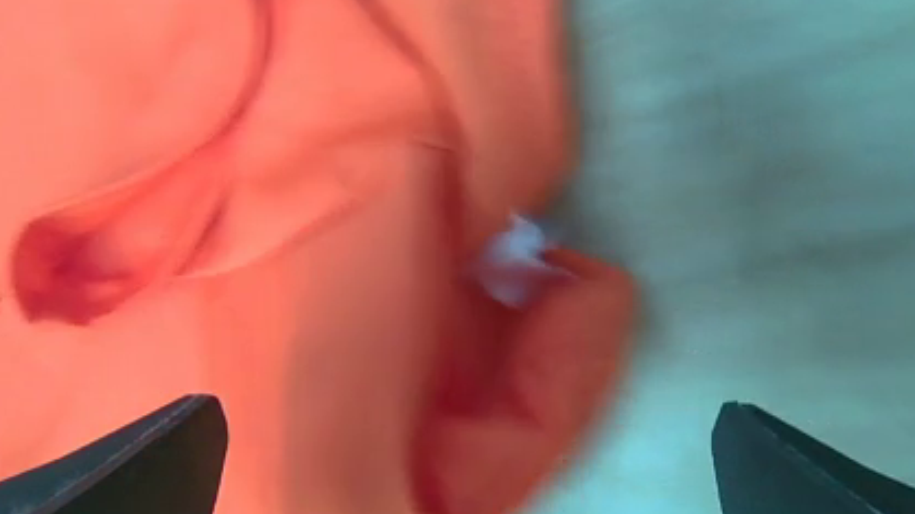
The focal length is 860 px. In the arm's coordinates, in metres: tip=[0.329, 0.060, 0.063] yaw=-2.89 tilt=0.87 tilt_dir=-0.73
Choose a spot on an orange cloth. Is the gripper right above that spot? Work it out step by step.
Orange cloth: at (169, 123)
Going straight down, the gripper lands at: (566, 376)
Gap right in the image ≈ -0.136 m
Gap up in the image ≈ 0.054 m
Image right, in the arm's axes = (cos(yaw), sin(yaw)) = (cos(-2.89), sin(-2.89)) = (-0.969, -0.249)
Image up, in the arm's axes = (-sin(yaw), cos(yaw)) = (0.249, -0.969)
Move = gap right × image right + gap up × image up = -0.136 × (-0.969, -0.249) + 0.054 × (0.249, -0.969) = (0.145, -0.018) m
Target = tip + move = (0.329, 0.060) + (0.145, -0.018) = (0.474, 0.042) m
Distance to move = √(0.145² + (-0.018)²) = 0.146 m
Lined up (within 0.02 m)? 0.146 ≥ 0.02, so no
